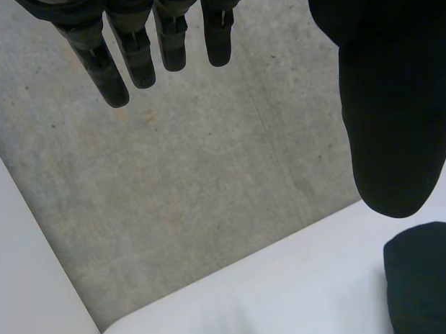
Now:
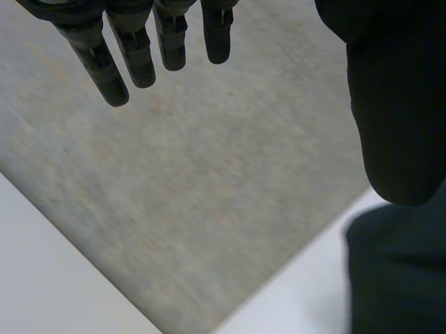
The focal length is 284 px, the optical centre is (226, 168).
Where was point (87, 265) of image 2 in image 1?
[37, 231]
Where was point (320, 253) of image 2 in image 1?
[233, 275]
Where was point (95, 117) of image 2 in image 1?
[91, 109]
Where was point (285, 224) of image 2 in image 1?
[215, 245]
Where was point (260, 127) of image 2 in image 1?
[222, 167]
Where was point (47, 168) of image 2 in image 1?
[28, 135]
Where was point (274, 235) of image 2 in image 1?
[204, 251]
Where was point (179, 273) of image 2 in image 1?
[116, 259]
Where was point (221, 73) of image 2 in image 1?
[208, 115]
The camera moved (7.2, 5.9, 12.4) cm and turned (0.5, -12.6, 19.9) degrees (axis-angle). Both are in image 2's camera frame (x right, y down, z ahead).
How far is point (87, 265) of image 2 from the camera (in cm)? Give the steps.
Match in image 1: (37, 231)
Lens distortion: small
Corrected for the turn = (37, 231) rotated by (-0.5, 12.6, -19.9) degrees = (144, 272)
Shift in x = 144 - 87 = 57 px
Pixels from centre = 144 - 226 = -82 px
Depth = (focal length × move right - pixels from centre × move ahead) / shift = (284 × 7.2 - (-82) × 12.4) / 57 = (2044.8 - (-1016.8)) / 57 = 3061.6 / 57 = 53.7 cm
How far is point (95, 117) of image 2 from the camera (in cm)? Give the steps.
Match in image 1: (91, 109)
Lens distortion: small
Corrected for the turn = (91, 109) rotated by (-0.5, 12.6, -19.9) degrees = (150, 151)
Shift in x = 150 - 95 = 55 px
Pixels from centre = 150 - 226 = -76 px
Depth = (focal length × move right - pixels from centre × move ahead) / shift = (284 × 7.2 - (-76) × 12.4) / 55 = (2044.8 - (-942.4)) / 55 = 2987.2 / 55 = 54.3 cm
